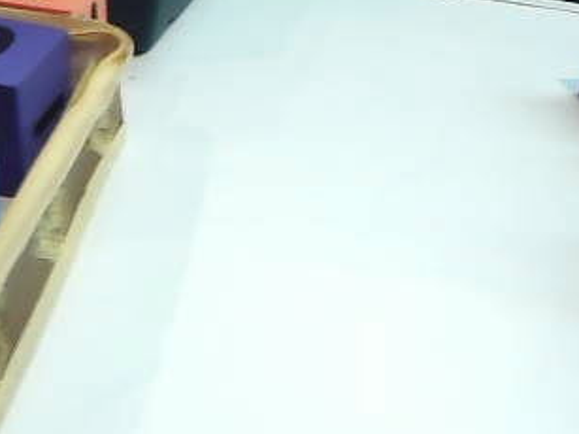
Which object has the greater depth, point 495,117 or point 248,423?
Point 495,117
Answer this for the image: the shallow wicker tray at 40,214 closer to the camera than point 436,65? Yes or no?
Yes
From where this photo was taken, how far away is point 564,314? Round it.
13 inches
Work out how far the shallow wicker tray at 40,214 is from point 436,65. Round it.
12 inches
Length of the straight line joining point 495,117 and point 51,125? Round it.
9 inches
